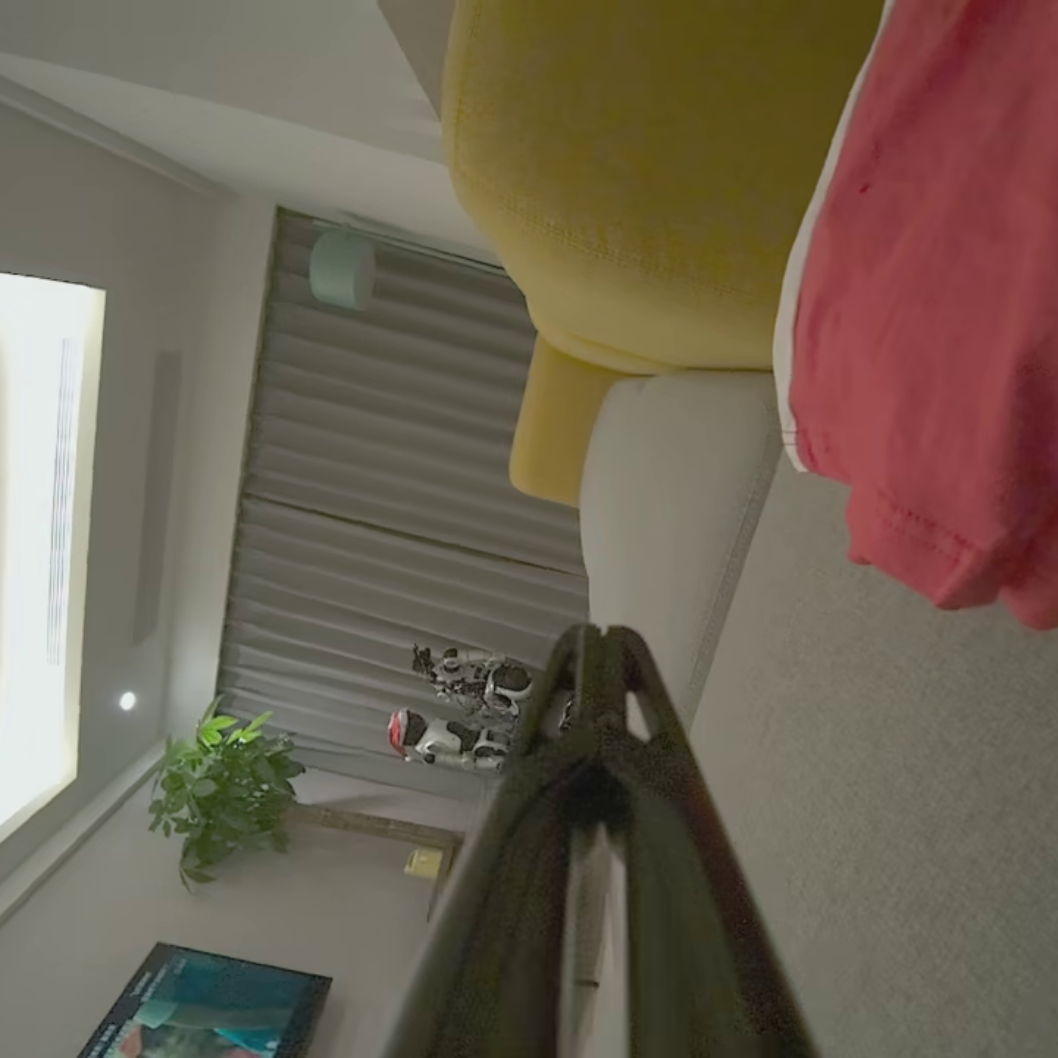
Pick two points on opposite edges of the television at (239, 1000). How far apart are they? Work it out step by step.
Real size ≈ 73.3 cm
Edge pixels: (118, 1000), (324, 1000)
Size in pixels = 324 - 118 = 206 px
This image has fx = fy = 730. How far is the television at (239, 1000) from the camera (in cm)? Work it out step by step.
Depth = focal length * real size / size in pixels = 730 * 73.3 / 206 = 259.8 cm
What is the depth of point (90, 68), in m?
1.64
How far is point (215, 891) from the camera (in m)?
3.25
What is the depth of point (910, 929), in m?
0.22
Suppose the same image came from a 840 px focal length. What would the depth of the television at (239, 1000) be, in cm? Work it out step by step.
Depth = focal length * real size / size in pixels = 840 * 73.3 / 206 = 298.9 cm
